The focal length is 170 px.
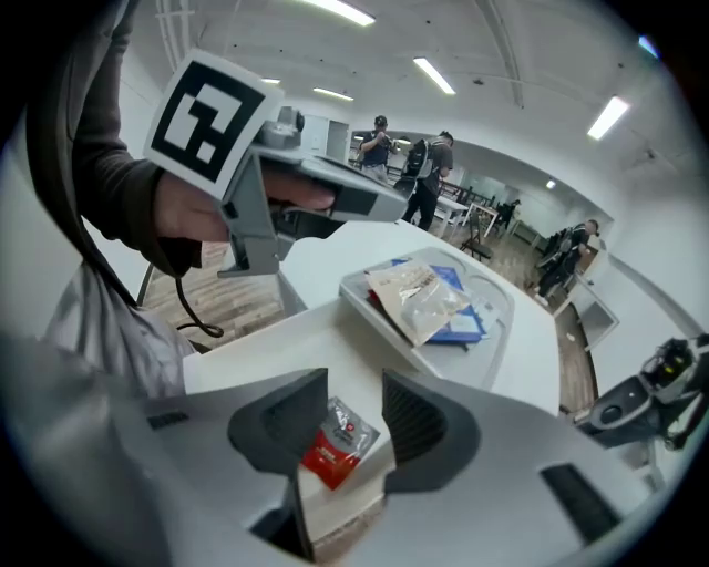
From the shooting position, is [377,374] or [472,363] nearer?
[472,363]

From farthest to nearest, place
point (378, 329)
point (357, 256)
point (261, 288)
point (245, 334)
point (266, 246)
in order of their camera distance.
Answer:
1. point (261, 288)
2. point (245, 334)
3. point (357, 256)
4. point (378, 329)
5. point (266, 246)

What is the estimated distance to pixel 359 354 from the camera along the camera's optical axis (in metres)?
0.205

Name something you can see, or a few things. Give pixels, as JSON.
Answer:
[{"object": "small red-and-silver packet", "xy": [331, 449]}]

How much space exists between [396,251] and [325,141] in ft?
20.275

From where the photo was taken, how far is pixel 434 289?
162 mm

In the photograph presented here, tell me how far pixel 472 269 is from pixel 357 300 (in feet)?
0.794

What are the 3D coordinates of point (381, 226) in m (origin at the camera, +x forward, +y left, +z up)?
(0.623, -0.098, 0.230)

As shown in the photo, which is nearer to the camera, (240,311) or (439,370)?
(439,370)

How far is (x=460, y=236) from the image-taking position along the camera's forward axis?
3.465m

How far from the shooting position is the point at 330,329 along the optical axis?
223mm

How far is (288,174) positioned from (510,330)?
0.291 m

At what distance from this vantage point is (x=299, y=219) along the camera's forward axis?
0.143 meters

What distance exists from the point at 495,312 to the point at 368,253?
335mm

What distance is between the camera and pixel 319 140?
170.07 inches

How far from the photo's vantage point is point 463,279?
0.809 ft

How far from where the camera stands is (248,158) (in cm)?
6.7

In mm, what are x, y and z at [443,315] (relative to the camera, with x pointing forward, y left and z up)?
(142, -80, -27)
